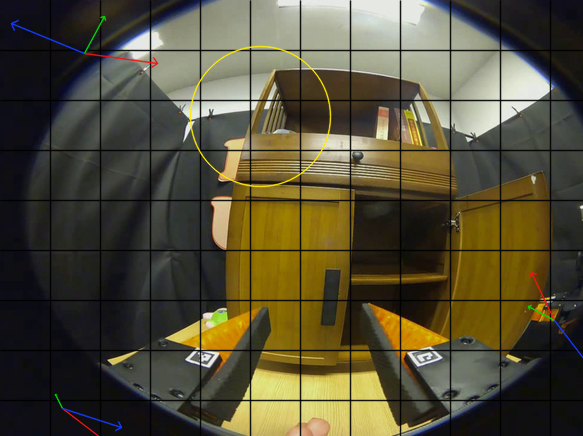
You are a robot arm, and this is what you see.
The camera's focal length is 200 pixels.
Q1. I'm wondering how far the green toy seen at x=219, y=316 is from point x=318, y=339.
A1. 44.6 cm

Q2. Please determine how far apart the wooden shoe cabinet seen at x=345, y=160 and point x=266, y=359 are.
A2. 63.6 cm

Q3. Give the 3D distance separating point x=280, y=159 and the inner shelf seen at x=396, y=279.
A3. 42.8 cm

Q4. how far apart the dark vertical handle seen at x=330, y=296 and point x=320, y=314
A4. 6.9 cm

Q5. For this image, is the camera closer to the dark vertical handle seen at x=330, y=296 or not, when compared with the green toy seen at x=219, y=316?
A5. yep

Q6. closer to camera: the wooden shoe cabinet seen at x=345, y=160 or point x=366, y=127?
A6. the wooden shoe cabinet seen at x=345, y=160

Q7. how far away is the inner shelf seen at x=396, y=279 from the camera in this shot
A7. 38.6 cm

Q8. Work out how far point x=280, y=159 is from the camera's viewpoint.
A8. 45.1 cm

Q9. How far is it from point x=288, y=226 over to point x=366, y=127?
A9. 77.8 cm

